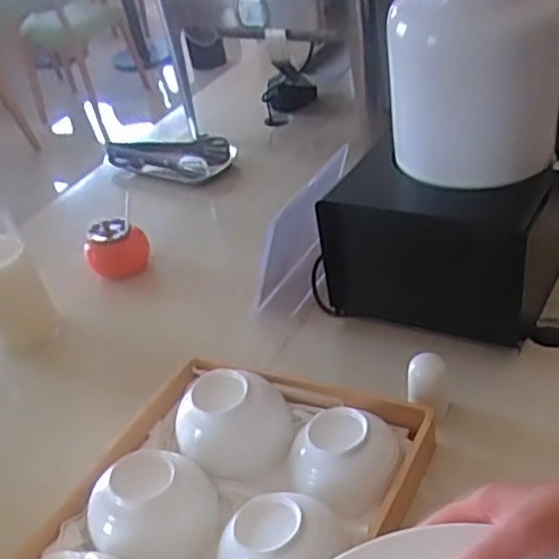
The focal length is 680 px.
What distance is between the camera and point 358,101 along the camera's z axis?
149.6cm

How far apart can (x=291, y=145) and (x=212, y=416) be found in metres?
0.999

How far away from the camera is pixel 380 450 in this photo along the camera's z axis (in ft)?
2.062

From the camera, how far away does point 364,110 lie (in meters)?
1.520

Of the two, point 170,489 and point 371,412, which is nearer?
point 170,489

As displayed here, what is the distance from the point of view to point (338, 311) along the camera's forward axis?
896 millimetres

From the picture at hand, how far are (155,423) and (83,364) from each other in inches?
9.40

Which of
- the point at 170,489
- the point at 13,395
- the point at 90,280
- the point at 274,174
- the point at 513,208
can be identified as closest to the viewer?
the point at 170,489

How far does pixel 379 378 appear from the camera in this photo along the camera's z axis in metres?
0.851

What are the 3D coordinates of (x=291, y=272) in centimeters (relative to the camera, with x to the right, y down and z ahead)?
(2.0, -0.4, 97.4)

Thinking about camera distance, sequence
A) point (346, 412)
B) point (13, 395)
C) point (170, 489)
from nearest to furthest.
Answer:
point (170, 489), point (346, 412), point (13, 395)

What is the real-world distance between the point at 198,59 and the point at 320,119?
0.912ft

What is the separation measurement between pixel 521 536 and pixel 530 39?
1.702 ft

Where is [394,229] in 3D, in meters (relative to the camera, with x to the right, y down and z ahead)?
(0.127, -0.051, 0.763)

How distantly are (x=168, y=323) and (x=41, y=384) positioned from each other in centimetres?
19.7

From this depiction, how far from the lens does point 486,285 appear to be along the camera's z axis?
807 millimetres

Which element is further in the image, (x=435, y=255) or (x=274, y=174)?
(x=274, y=174)

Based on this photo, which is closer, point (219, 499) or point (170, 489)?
point (170, 489)

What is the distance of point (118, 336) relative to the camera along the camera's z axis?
99.9 centimetres

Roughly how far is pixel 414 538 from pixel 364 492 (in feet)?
0.764

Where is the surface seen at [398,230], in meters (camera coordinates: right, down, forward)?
(0.132, -0.049, 0.763)

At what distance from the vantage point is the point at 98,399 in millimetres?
937

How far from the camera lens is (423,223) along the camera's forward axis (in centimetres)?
74.0
